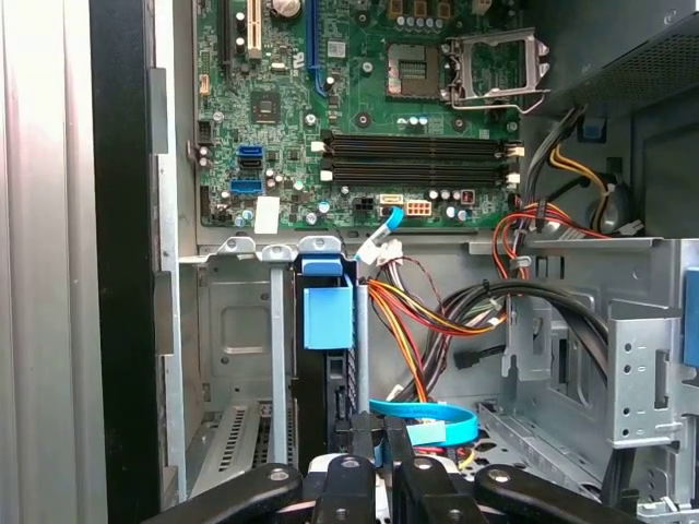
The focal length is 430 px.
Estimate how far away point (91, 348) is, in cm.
32.2
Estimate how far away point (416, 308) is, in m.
0.280
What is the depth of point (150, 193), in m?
0.158
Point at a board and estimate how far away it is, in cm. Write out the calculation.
Location: (256, 103)
Edge pixels: (198, 115), (517, 115)
Size in the image = 517 - 198 = 319 px
Physical size ~ 24.3 cm
Depth = focal length * physical size / size in the image = 430 * 24.3 / 319 = 32.8 cm
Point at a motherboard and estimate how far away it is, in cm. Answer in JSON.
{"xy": [326, 117], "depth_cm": 32.1}
